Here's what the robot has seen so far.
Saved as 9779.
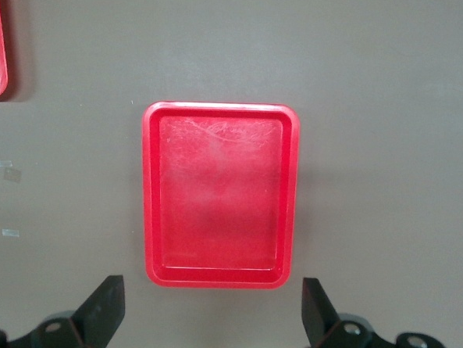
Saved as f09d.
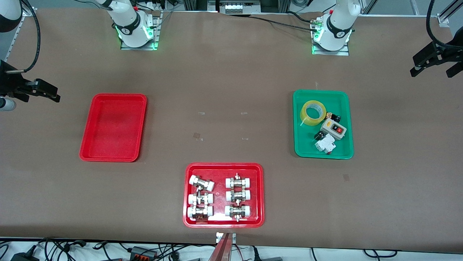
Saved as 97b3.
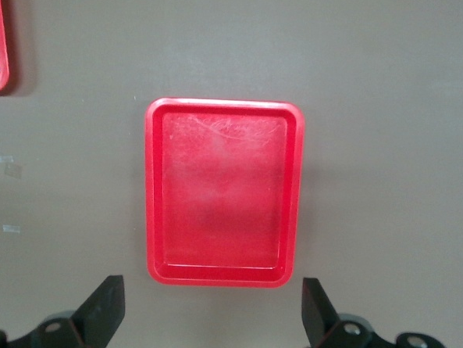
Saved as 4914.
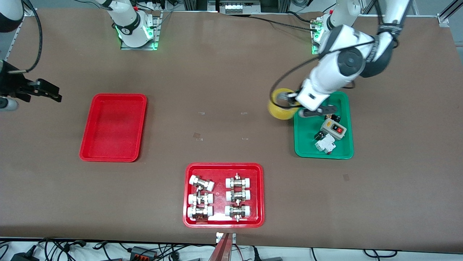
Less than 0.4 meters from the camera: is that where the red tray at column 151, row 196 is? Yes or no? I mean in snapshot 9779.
no
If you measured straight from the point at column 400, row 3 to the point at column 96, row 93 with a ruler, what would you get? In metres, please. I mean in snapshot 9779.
roughly 0.544 meters
